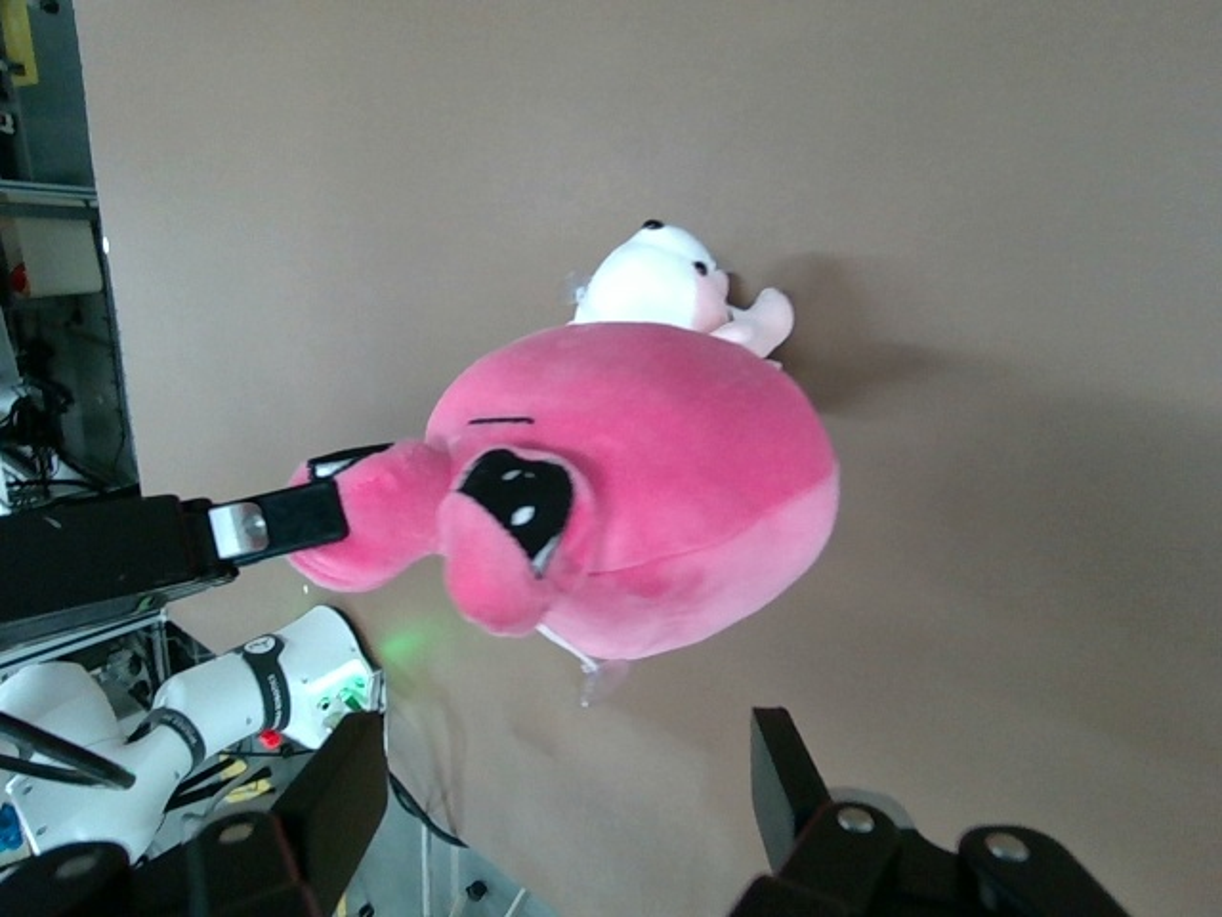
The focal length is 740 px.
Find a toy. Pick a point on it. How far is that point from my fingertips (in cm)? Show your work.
Where the fingertips would meet: at (567, 730), depth ≈ 16.4 cm
Toy: at (652, 478), depth ≈ 23.5 cm
Ahead = object depth - fingertip depth = 23.5 - 16.4 = 7.1 cm
Right of the fingertips ≈ 2.2 cm
Down from the fingertips ≈ -5.4 cm
Total distance = √(ahead² + right² + down²) = √(7.1² + 2.2² + (-5.4)²) = 9.2 cm
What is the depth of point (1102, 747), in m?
0.510
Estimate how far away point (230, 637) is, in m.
1.348
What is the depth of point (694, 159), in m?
0.604
